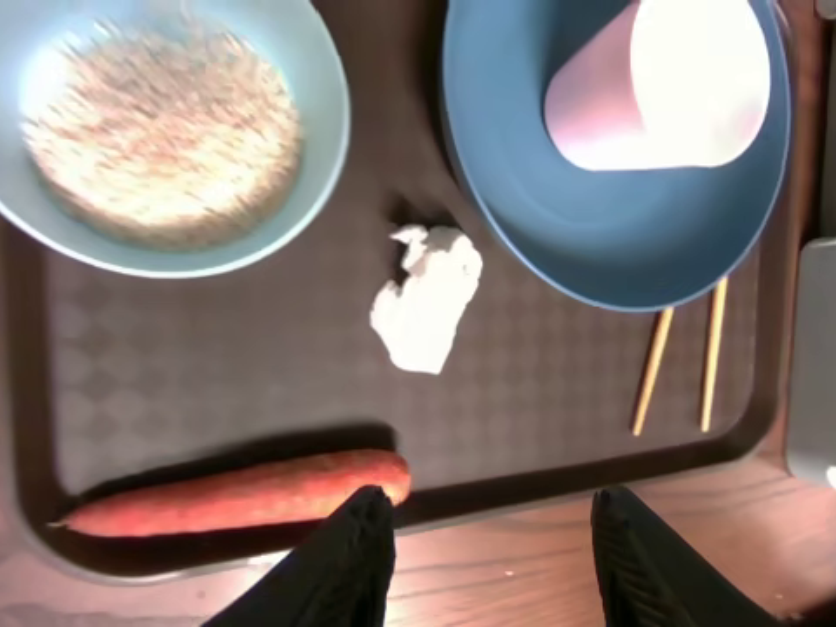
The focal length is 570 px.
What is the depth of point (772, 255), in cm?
36.7
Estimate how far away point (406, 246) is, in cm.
26.9
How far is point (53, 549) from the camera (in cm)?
20.8
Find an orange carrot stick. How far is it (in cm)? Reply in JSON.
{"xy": [234, 497], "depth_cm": 22.9}
